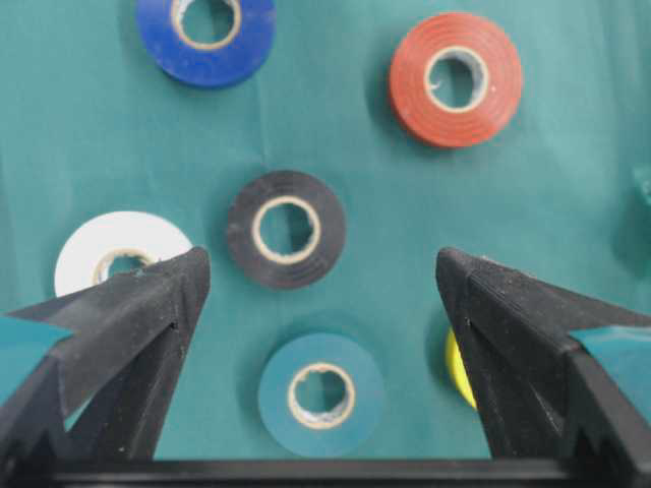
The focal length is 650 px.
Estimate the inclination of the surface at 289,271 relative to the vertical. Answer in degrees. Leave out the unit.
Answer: 89
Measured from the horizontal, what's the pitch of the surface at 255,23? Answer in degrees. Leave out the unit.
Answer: 6
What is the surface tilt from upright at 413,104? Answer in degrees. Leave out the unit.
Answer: 89
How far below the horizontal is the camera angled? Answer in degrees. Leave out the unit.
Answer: 85
